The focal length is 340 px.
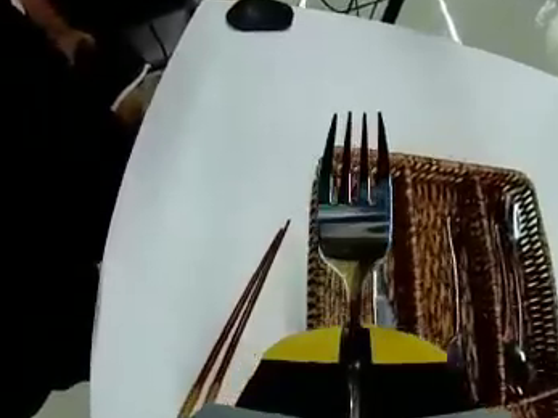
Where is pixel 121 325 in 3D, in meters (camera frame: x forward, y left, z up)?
(0.280, 0.151, -0.109)

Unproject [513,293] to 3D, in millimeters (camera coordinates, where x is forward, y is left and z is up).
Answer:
(300, -251, -102)

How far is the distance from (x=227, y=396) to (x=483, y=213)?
0.300 meters

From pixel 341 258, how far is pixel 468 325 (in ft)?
0.808

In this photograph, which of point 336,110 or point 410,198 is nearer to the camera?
point 410,198

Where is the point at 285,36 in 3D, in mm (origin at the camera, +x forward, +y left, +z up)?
(444, -1, 247)

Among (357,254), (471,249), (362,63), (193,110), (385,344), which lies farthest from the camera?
(362,63)

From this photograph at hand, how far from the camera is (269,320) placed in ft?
0.969

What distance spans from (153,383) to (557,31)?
3876 millimetres

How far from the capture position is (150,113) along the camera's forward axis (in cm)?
37.4

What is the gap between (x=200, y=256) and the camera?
12.36 inches

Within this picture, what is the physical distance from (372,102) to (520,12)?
10.513ft

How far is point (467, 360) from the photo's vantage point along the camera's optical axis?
0.894 feet

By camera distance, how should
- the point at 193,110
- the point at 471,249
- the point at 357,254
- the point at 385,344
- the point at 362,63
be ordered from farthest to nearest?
1. the point at 362,63
2. the point at 193,110
3. the point at 471,249
4. the point at 357,254
5. the point at 385,344

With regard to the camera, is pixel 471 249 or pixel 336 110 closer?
pixel 471 249

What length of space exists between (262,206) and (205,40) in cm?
26.3

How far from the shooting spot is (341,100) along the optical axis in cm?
40.2

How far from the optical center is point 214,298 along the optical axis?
299mm

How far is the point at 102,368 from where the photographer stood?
26.0 cm

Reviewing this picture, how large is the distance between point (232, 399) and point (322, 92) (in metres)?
0.358

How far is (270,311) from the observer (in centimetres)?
29.9

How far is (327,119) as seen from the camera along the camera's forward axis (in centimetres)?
38.8

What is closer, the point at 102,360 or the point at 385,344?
the point at 385,344
